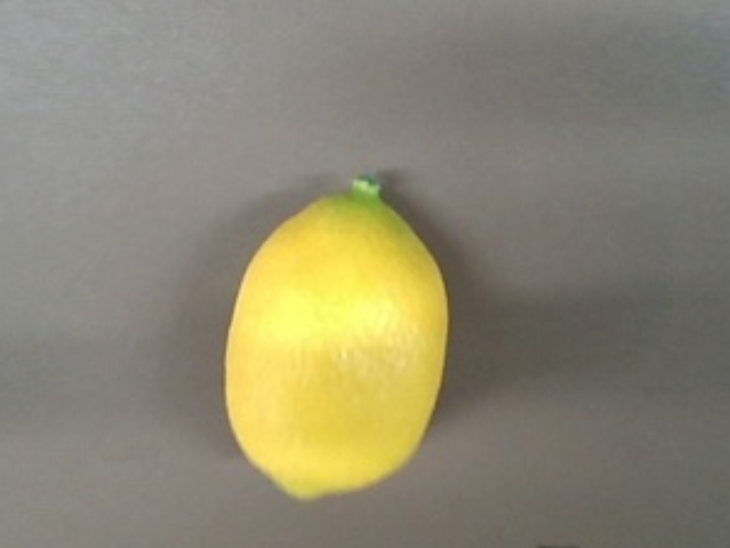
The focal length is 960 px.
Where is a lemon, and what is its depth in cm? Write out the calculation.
Pixel: (335, 345)
Endpoints: (336, 192), (336, 492)
Span in pixels = 492 - 192 = 300 px
Real span ≈ 8.5 cm
Distance = focal length * real span / span in pixels = 960 * 8.5 / 300 = 27.2 cm
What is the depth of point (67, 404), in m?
0.317
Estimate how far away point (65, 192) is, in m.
0.304
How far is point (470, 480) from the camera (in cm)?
31.8
